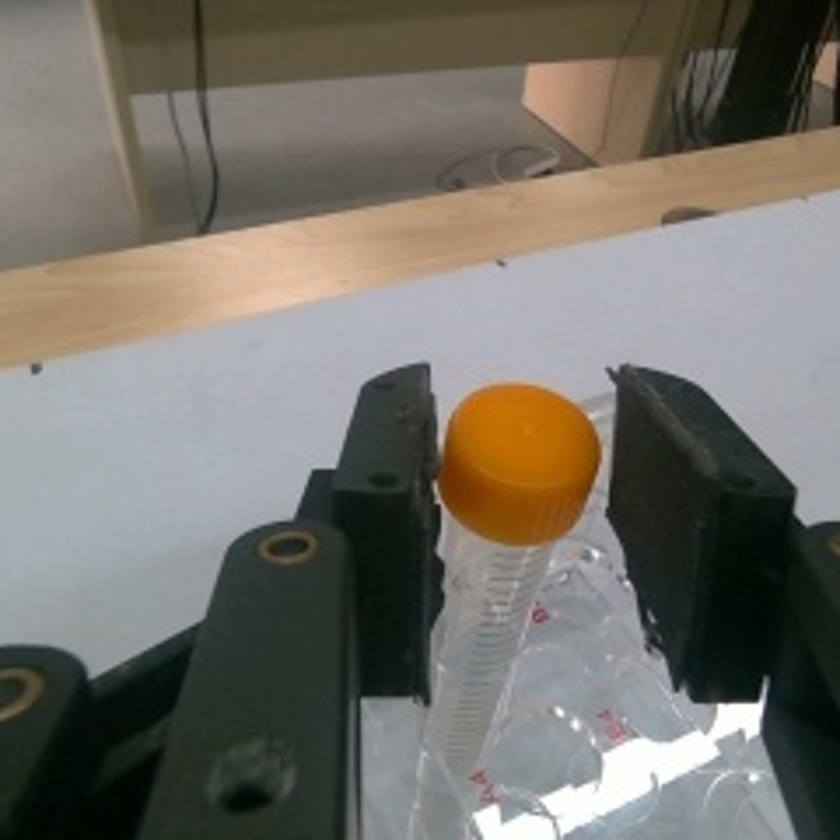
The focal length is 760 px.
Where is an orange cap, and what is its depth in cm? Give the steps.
Location: (523, 449)
Edges: (493, 536), (541, 390)
Size in pixels = √((541 - 493)² + (536 - 390)²) = 154 px
True size ≈ 1.9 cm
Distance = focal length × true size / size in pixels = 760 × 1.9 / 154 = 9.4 cm
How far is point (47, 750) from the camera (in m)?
0.051
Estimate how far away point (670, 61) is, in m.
1.644
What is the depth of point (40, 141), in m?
1.909
